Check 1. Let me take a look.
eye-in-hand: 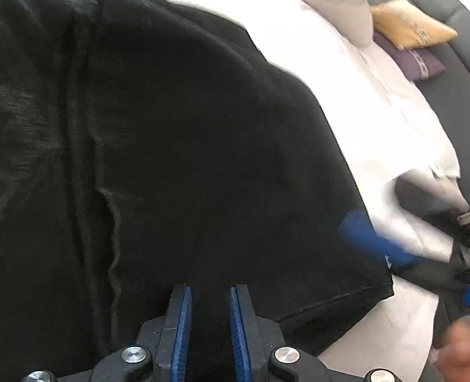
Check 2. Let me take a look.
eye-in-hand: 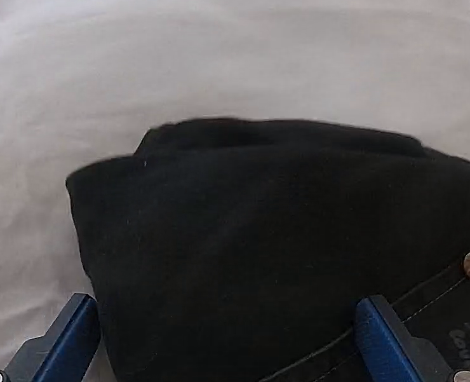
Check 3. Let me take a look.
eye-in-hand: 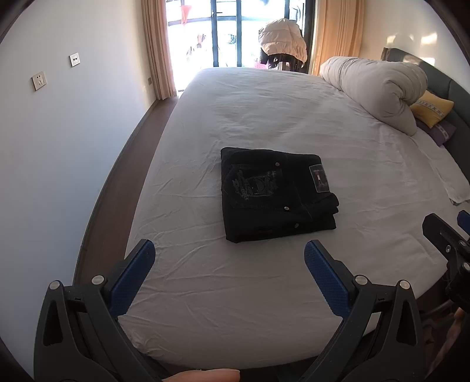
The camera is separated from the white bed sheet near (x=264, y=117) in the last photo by 0.6 m.
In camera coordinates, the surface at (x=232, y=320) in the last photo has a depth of 0.3 m.
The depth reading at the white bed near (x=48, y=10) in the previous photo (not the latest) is 0.2 m.
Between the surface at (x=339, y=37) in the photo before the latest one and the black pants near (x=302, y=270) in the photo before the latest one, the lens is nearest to the black pants near (x=302, y=270) in the photo before the latest one.
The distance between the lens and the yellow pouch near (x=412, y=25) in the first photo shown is 1.3 m.
